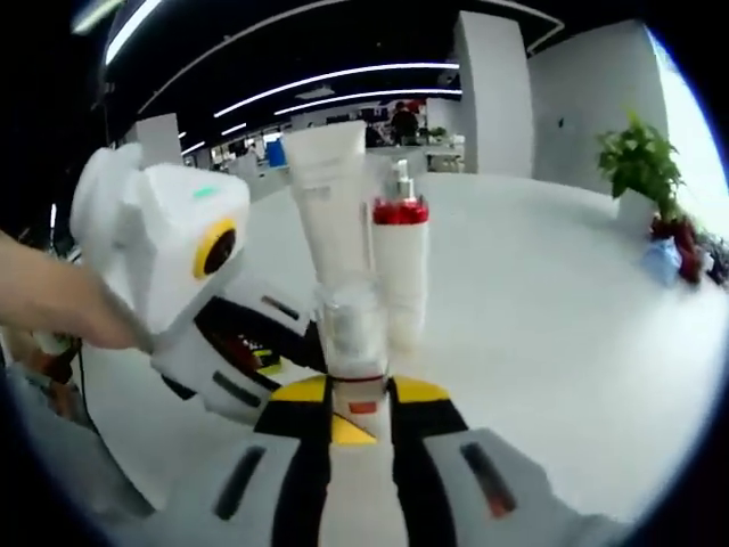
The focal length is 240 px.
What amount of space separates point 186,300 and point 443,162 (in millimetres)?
3312

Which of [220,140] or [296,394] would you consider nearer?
[296,394]

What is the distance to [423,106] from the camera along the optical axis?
4.370m

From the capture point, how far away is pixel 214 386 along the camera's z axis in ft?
0.286

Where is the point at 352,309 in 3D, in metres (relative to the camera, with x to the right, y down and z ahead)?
(-0.004, 0.014, 0.088)

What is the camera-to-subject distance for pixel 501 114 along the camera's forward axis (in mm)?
1781

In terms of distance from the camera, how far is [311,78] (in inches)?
137.53

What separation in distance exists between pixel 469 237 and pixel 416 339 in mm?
258

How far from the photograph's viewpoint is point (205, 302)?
4.06 inches

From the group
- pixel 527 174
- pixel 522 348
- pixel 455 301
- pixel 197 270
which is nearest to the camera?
pixel 197 270

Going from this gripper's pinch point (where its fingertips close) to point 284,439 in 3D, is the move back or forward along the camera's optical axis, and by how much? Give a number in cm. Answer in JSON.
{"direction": "back", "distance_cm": 7.2}

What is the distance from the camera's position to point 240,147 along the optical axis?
13.749 ft

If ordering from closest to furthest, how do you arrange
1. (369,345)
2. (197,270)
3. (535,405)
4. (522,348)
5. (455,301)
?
(197,270) → (369,345) → (535,405) → (522,348) → (455,301)

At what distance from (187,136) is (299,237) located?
5.711 meters

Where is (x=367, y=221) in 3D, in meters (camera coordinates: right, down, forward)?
(0.004, -0.035, 0.163)

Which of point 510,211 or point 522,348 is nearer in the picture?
point 522,348

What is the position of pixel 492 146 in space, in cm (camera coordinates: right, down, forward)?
(139.3, -133.8, 201.6)

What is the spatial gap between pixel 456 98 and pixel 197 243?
6.131 m

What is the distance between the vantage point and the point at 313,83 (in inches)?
154.36

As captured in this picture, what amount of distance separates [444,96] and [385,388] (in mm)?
6058

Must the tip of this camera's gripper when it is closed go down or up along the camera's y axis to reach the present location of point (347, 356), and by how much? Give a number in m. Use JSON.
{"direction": "up", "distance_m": 0.020}

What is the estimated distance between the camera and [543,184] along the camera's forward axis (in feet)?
2.575

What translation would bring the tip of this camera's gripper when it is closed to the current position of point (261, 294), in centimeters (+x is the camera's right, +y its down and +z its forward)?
(-7.3, -4.1, 1.0)

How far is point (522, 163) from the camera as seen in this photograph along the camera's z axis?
2031mm

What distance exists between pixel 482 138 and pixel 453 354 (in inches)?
103.01

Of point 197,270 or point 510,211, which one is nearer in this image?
point 197,270

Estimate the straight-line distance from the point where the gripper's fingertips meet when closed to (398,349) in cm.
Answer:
8.4
